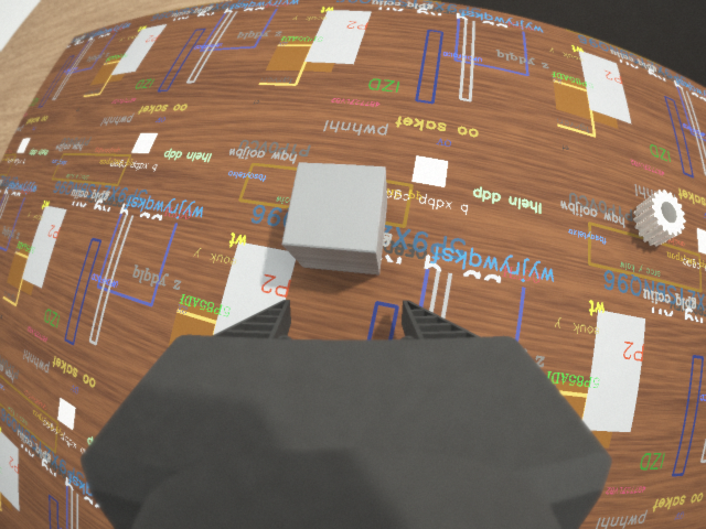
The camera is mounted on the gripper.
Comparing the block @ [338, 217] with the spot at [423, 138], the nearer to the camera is the block @ [338, 217].
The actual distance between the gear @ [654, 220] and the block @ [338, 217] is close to 7 inches.
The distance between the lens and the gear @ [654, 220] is 6 inches.
